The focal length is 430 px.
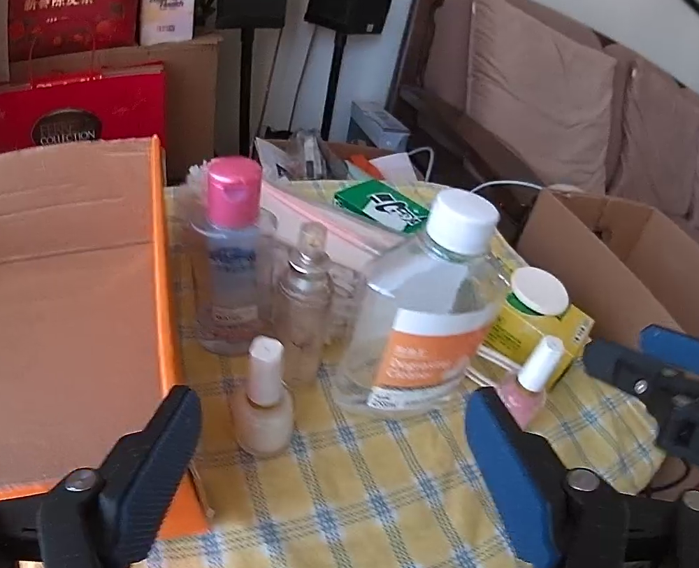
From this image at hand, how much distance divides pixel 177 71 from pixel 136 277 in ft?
1.624

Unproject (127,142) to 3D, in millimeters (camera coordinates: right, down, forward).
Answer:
(-157, -101, 267)

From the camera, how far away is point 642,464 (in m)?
0.241

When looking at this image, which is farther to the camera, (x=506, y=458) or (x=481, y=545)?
(x=481, y=545)

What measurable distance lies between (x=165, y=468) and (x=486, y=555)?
7.21 inches

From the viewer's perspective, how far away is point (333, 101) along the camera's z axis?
1033 mm

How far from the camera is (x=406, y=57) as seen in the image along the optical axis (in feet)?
3.451

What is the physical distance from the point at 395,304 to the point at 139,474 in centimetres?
13.6

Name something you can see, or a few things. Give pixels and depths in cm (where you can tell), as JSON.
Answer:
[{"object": "small glass bottle", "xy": [306, 306]}, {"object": "orange label", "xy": [421, 322], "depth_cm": 19.2}, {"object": "beige nail polish bottle", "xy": [265, 411], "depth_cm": 19.6}, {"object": "pink-capped bottle", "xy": [233, 264], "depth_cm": 21.8}, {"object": "orange cardboard box", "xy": [9, 362], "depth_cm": 21.3}]

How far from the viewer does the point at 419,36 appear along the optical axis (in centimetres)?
102.3

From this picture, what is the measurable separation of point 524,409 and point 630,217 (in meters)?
0.436

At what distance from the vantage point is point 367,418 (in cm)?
24.8

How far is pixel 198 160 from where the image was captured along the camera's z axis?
755mm

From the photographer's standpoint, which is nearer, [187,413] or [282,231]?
[187,413]

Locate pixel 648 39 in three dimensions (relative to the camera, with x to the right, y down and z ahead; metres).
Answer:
(1.224, -0.981, 1.227)

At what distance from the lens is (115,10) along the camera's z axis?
1.647 feet

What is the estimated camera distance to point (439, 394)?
23.8cm

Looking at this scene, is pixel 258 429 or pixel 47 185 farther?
pixel 47 185
